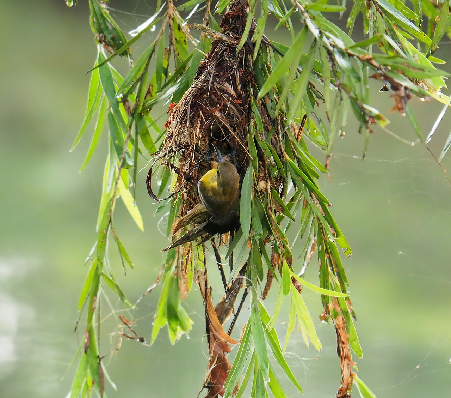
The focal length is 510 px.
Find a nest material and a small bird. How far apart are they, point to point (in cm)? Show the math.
Nest material: pixel (211, 116), depth: about 42.7 cm
Small bird: pixel (211, 204), depth: about 39.2 cm
Difference across the image: about 7.3 cm
Depth difference = 42.7 - 39.2 = 3.5 cm
Distance = sqrt(difference across the image^2 + depth difference^2) = sqrt(7.3^2 + 3.5^2) = 8.1 cm
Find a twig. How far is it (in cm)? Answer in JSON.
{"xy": [220, 264], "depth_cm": 48.3}
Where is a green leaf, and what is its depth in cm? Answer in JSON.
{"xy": [276, 346], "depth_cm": 39.7}
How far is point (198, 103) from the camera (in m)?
0.433
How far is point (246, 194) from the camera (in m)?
0.389
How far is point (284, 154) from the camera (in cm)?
41.1
